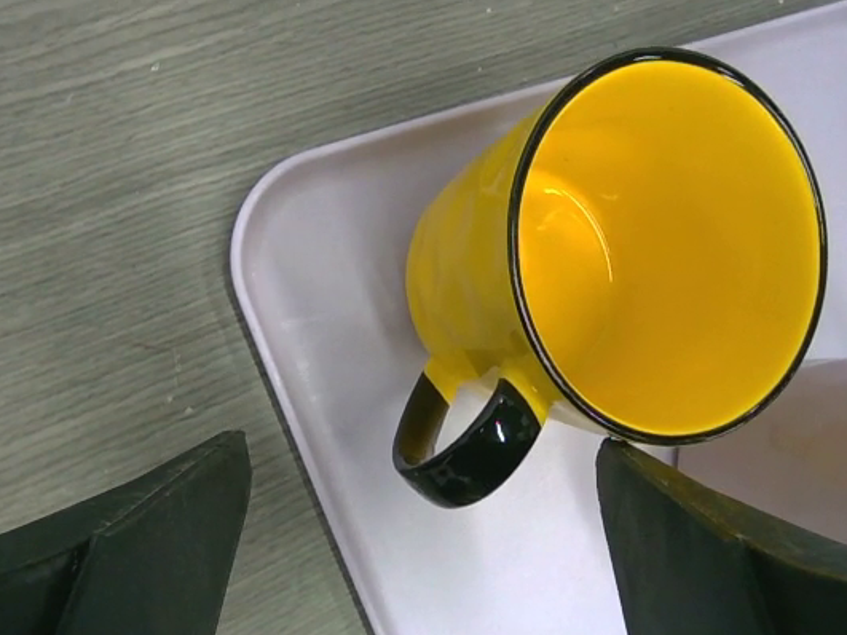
Is the robot's tool lined up with the yellow cup at (x=619, y=268), allowing 4 centimetres of error? No.
Tell me the along-axis distance from the gripper's tips to the yellow cup at (x=619, y=268). Approx. 7.6 centimetres.
how far forward along the gripper's axis is the beige cup at (x=839, y=460) relative to the finger tips Approx. 1.3 centimetres.
gripper to the beige cup at (x=839, y=460): go left or go right? Right.
